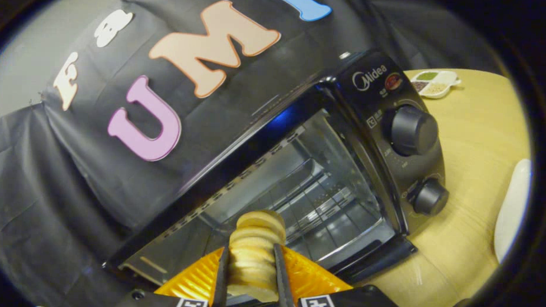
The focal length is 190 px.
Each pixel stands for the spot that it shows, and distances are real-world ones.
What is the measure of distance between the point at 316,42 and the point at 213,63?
0.349 meters

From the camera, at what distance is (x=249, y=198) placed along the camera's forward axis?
34.5 cm

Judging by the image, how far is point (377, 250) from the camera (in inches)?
5.83

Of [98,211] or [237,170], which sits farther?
[98,211]

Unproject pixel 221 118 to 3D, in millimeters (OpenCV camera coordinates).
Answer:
(-163, -135, 606)

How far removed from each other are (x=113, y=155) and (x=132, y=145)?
0.138 m

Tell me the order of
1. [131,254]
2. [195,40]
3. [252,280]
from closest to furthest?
[252,280] < [131,254] < [195,40]

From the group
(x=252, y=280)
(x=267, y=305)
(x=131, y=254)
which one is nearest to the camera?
(x=252, y=280)

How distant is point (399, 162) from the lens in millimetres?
110

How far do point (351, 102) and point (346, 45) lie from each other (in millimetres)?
640

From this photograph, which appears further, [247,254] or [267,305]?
[267,305]

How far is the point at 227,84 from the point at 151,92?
10.95 inches

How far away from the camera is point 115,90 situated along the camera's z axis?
0.536 meters

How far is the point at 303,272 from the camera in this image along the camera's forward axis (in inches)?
3.44

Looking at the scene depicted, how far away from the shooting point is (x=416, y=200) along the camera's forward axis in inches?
4.86

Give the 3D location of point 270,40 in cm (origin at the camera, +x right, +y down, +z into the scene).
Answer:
(0.5, -42.2, 52.7)

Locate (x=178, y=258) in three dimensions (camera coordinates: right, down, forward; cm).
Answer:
(-11.9, 15.3, 19.0)

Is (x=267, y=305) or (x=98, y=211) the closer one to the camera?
(x=267, y=305)

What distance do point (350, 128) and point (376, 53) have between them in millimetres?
61

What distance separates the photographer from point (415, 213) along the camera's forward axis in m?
0.129

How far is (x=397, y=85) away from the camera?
0.314 ft

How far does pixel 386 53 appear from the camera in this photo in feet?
0.298

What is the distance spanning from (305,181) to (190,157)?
477 millimetres
